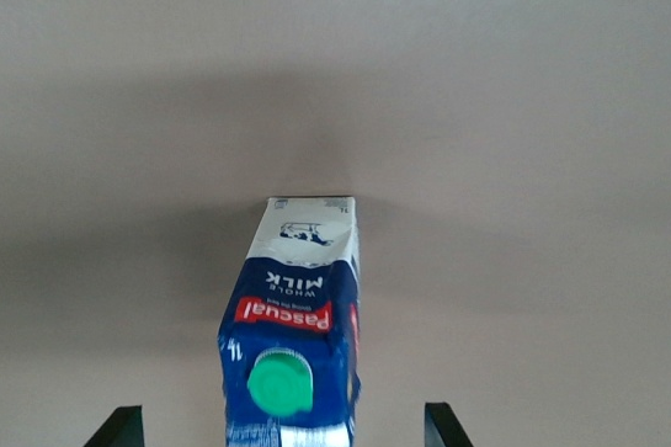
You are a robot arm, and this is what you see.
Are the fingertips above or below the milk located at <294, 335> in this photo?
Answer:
below
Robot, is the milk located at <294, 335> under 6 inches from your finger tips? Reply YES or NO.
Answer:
YES
